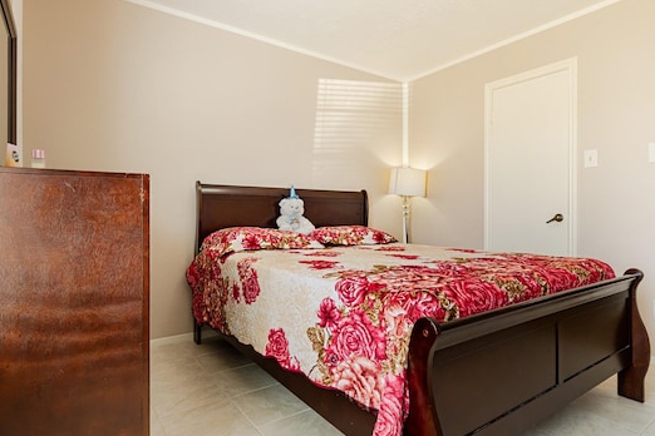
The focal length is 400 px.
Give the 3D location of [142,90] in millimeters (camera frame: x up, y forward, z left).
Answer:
(896, 2768, 1296)

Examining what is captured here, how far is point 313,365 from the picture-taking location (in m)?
1.53

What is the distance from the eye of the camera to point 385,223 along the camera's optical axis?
4.13 m

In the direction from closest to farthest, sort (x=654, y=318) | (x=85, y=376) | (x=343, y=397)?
(x=85, y=376) < (x=343, y=397) < (x=654, y=318)

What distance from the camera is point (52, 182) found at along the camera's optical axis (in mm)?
1032

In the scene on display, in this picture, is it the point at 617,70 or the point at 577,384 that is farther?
the point at 617,70

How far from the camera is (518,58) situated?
3210mm

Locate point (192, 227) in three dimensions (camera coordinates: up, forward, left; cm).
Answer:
(-7, 297, 100)

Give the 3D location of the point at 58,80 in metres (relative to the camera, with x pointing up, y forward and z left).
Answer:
(0.87, 2.49, 1.69)

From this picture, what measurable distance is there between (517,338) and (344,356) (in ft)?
2.06

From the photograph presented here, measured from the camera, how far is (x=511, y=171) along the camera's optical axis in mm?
3303

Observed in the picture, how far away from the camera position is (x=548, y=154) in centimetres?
305

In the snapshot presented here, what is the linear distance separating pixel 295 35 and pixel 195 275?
207cm

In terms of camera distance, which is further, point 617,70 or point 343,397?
point 617,70

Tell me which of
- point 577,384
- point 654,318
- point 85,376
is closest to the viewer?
point 85,376

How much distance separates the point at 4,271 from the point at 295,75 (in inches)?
114

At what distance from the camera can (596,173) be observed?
2759mm

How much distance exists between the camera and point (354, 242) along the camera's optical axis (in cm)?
309

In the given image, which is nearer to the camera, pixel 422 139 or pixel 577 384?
pixel 577 384

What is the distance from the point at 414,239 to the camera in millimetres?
4220

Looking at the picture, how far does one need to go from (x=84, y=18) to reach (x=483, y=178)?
328 centimetres

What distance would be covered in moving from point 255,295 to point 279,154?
5.36 feet

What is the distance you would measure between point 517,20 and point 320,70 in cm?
167
